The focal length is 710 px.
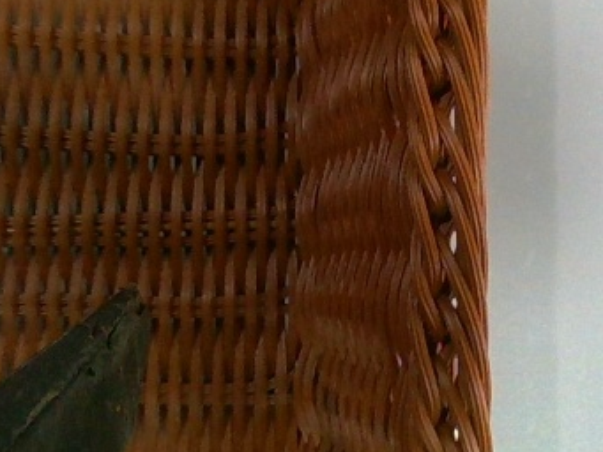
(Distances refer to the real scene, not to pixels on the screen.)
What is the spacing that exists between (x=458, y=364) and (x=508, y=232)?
8.6 centimetres

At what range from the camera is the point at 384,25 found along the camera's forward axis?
136 millimetres

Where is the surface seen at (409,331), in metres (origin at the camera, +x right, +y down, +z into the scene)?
(0.019, 0.019, 0.127)

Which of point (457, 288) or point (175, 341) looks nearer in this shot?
point (457, 288)

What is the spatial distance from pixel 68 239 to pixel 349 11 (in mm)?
92

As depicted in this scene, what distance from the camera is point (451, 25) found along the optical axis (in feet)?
0.403

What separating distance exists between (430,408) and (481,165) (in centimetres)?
4.4

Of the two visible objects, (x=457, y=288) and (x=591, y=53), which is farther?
(x=591, y=53)

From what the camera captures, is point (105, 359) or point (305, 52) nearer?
point (105, 359)

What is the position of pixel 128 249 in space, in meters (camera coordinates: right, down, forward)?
(-0.043, 0.006, 0.186)

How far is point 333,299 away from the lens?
16.4cm

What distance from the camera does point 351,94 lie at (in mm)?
153

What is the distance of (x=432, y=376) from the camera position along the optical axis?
4.92 inches

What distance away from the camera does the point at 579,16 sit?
202mm

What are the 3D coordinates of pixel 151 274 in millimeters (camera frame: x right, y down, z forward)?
(-38, 12, 187)

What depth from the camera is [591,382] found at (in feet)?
0.654

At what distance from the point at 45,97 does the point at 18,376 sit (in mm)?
120

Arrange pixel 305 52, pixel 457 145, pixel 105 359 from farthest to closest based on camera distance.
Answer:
1. pixel 305 52
2. pixel 457 145
3. pixel 105 359

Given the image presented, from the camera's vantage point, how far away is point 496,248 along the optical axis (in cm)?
20.0

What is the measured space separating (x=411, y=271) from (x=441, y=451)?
0.103 ft

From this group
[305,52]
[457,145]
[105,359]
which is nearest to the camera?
[105,359]

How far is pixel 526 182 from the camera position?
201 mm

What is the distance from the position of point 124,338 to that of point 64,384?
0.014 m
